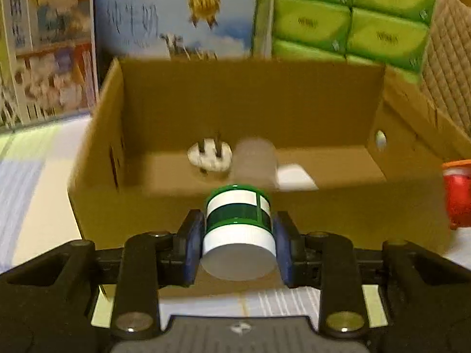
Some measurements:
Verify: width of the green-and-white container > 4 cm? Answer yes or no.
No.
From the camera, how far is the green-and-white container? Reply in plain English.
About 12.3 cm from the camera.
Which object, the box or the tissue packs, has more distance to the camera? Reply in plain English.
The farther one is the tissue packs.
